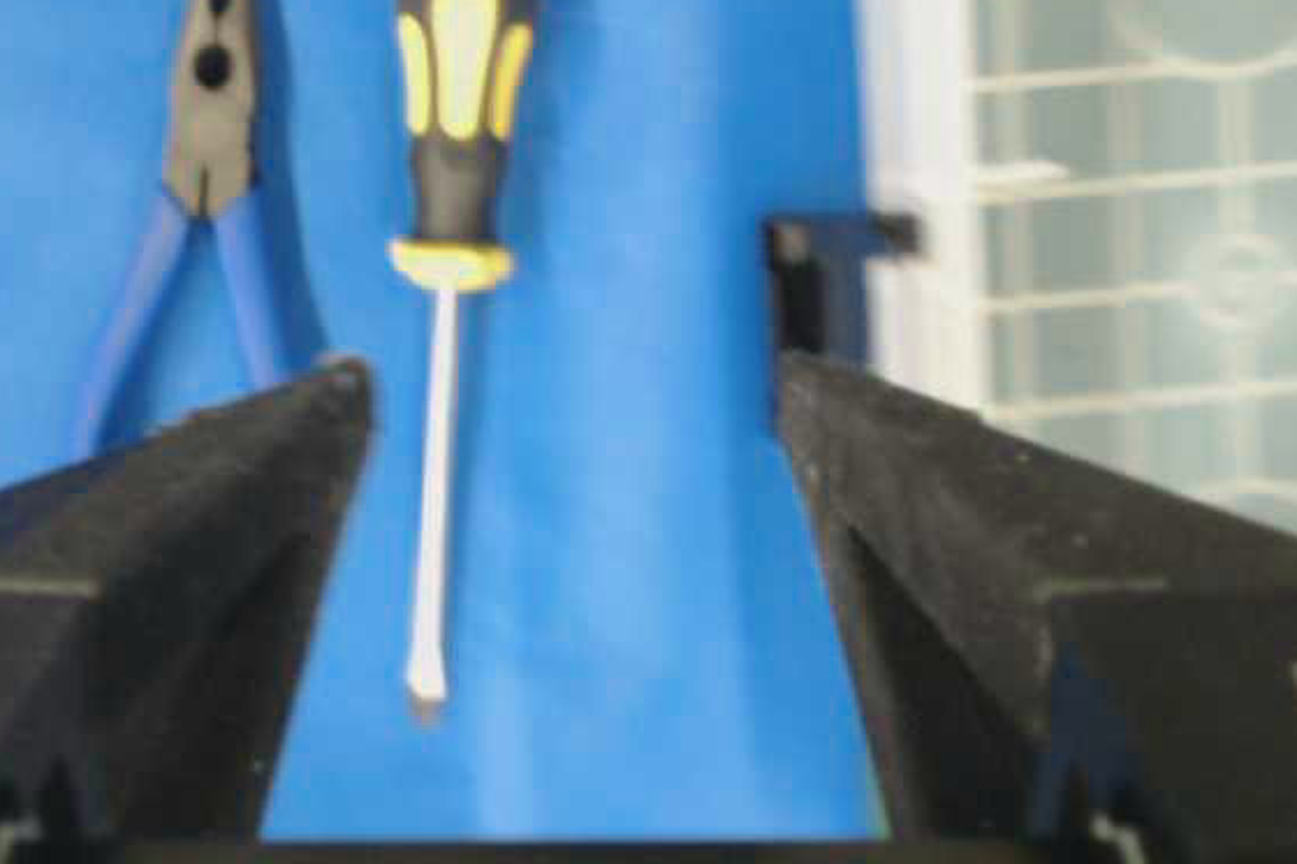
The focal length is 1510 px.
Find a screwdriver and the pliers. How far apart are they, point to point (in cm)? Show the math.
Screwdriver: pixel (464, 10), depth ≈ 27.9 cm
Pliers: pixel (209, 147), depth ≈ 30.0 cm
Difference in the image plane ≈ 5.7 cm
Depth difference = 30.0 - 27.9 = 2.1 cm
Total distance = sqrt(difference in the image plane^2 + depth difference^2) = sqrt(5.7^2 + 2.1^2) = 6.1 cm
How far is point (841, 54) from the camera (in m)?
0.307
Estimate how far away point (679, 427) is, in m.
0.315
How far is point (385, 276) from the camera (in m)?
0.311
